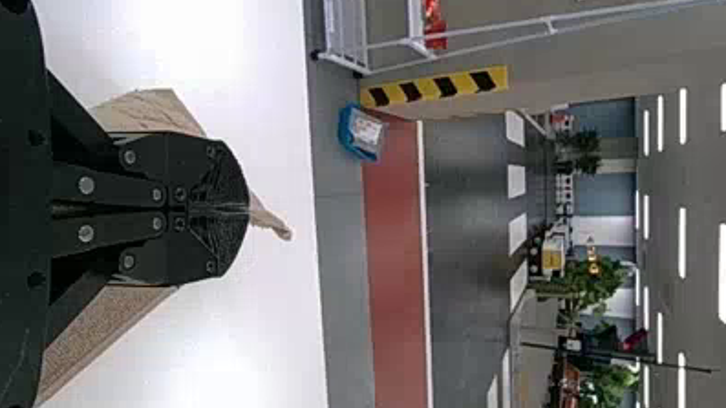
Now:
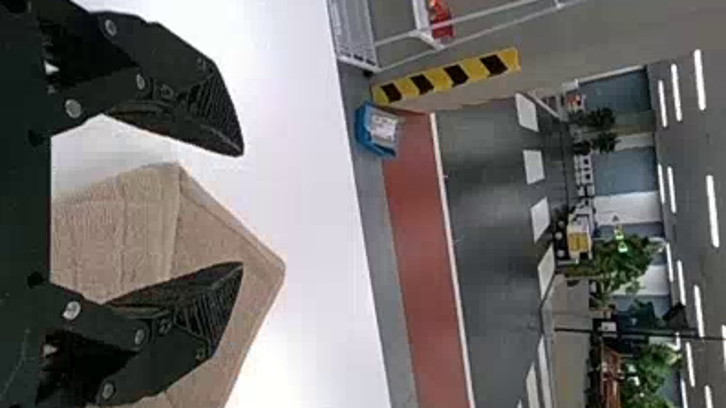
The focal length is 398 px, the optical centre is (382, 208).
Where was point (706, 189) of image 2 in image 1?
[679, 220]
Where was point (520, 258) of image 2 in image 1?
[493, 271]
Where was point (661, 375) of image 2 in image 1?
[618, 396]
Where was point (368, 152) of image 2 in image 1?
[348, 155]
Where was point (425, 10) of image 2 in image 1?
[420, 19]
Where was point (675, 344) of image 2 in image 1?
[635, 367]
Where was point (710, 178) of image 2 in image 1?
[683, 210]
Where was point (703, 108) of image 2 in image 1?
[683, 142]
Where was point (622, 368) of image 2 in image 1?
[582, 386]
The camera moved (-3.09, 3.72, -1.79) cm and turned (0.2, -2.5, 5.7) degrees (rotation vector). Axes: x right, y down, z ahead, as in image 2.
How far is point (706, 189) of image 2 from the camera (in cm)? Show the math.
Match in image 1: (679, 220)
Lens distortion: small
With the camera's turn undone = (679, 220) rotated by (-0.2, 2.5, -5.7) degrees = (707, 190)
Shift in x = 707 - 706 = 1 px, too small to triangulate
Estimated depth ≈ 705.6 cm
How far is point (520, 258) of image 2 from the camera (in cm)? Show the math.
Match in image 1: (493, 271)
Lens distortion: small
With the camera's turn undone = (493, 271) rotated by (-0.2, 2.5, -5.7) degrees = (518, 261)
Shift in y = 261 - 258 = 3 px, too small to triangulate
Estimated depth ≈ 529.6 cm
